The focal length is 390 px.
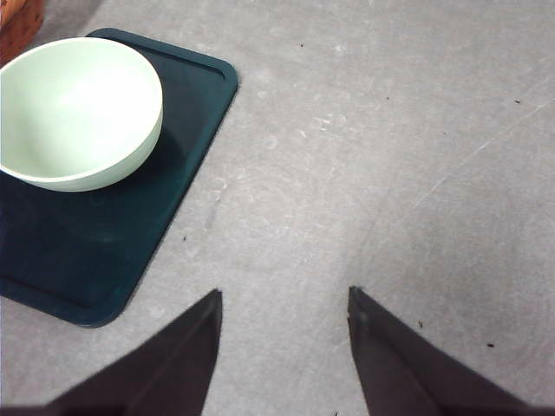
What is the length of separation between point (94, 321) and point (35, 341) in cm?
4.4

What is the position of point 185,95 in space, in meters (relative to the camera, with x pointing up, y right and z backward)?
(0.107, -0.096, -0.377)

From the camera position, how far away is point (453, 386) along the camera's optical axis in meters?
0.073

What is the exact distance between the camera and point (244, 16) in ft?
1.412

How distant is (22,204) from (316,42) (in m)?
0.320

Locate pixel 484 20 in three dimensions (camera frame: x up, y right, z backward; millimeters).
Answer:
(213, 227, -448)

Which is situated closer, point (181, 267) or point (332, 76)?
point (181, 267)

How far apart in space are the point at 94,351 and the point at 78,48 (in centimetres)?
24.0

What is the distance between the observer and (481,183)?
1.168ft

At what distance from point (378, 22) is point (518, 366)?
1.183ft

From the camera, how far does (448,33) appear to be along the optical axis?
0.436 m

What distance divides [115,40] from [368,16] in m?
0.273

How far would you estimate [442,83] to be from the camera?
15.92 inches

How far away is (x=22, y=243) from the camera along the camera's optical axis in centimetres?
30.8

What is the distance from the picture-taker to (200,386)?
99 millimetres

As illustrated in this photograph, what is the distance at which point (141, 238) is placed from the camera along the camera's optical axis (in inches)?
12.34

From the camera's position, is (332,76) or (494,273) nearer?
(494,273)

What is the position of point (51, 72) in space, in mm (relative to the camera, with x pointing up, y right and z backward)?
(111, -192, -324)

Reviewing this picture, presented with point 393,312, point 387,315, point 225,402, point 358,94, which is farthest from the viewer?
point 358,94

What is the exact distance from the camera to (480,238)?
0.332 metres

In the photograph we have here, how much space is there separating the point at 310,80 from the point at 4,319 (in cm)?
33.0

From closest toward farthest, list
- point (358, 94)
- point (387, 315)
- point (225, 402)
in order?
point (387, 315) → point (225, 402) → point (358, 94)

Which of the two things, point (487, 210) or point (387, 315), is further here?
point (487, 210)
